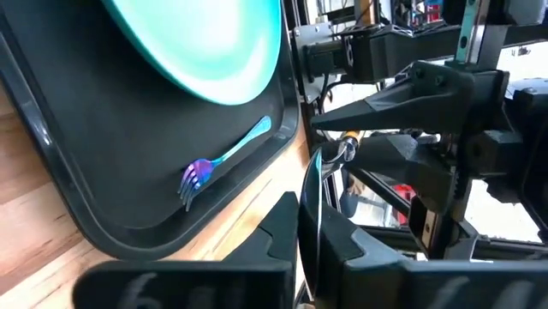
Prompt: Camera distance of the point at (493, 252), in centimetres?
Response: The point at (493, 252) sits about 47.8cm away.

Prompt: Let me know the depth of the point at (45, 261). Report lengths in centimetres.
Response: I'd estimate 16.8cm.

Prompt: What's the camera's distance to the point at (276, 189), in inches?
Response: Looks like 16.9in.

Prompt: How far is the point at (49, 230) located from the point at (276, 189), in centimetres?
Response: Approximately 29.6cm.

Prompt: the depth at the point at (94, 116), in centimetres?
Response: Roughly 19.1cm.

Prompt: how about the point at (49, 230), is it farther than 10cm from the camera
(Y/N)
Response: Y

